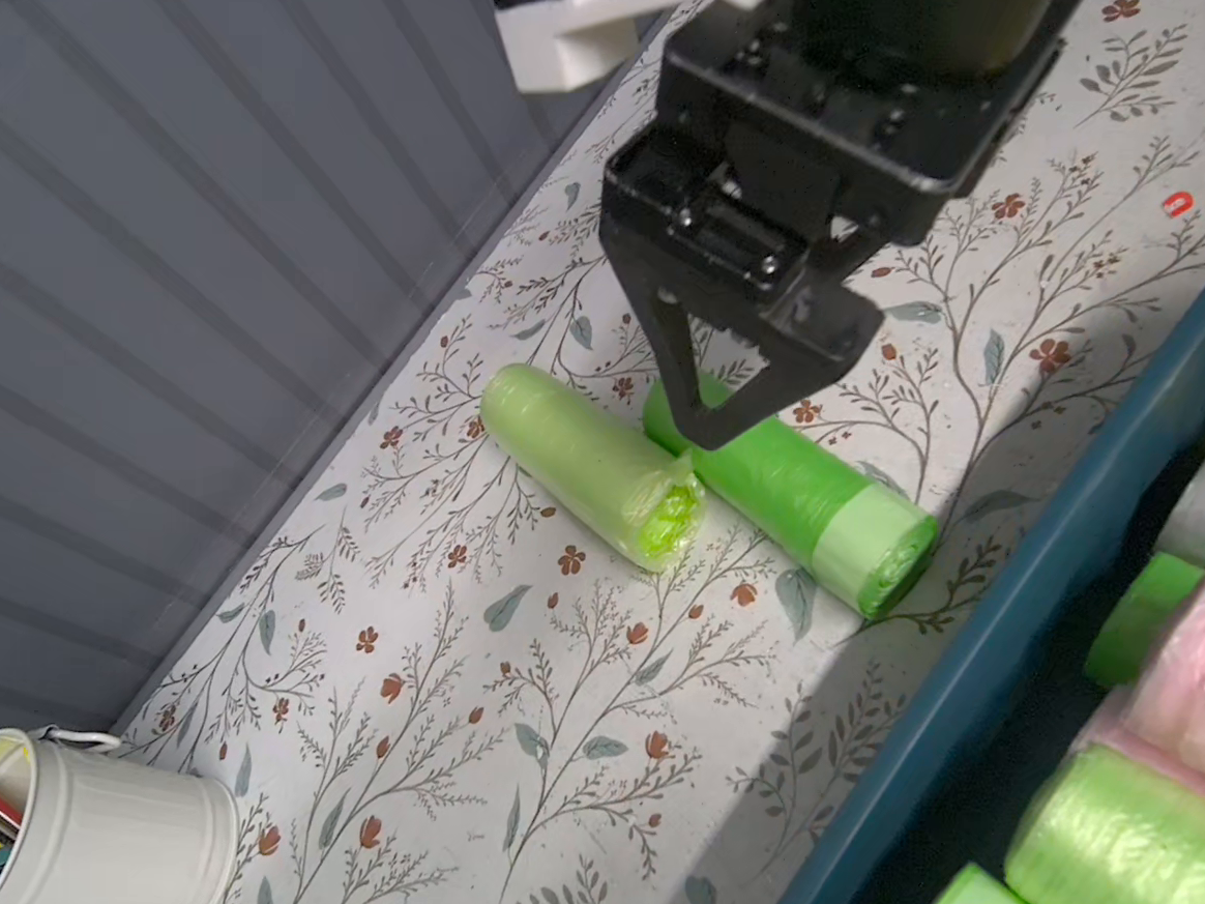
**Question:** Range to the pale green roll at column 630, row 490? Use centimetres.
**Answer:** 32.0cm.

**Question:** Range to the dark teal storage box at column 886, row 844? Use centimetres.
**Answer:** 22.2cm.

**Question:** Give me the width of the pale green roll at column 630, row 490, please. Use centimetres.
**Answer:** 4.8cm.

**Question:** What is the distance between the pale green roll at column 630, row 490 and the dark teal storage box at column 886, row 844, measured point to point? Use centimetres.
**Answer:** 16.8cm.

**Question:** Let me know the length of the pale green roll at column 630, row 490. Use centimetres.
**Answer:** 13.9cm.

